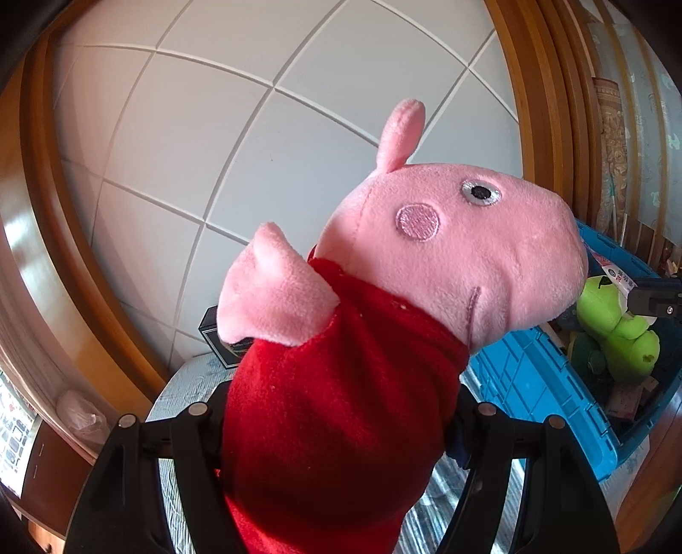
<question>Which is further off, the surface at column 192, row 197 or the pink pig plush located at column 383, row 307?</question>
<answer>the surface at column 192, row 197</answer>
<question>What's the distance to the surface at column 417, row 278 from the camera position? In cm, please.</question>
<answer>7 cm</answer>
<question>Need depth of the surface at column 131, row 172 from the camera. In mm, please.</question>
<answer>527 mm</answer>
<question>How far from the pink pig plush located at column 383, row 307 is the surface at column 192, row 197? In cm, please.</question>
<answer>73 cm</answer>
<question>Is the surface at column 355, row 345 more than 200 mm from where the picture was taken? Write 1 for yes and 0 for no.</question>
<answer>0</answer>
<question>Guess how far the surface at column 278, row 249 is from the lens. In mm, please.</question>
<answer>72 mm</answer>
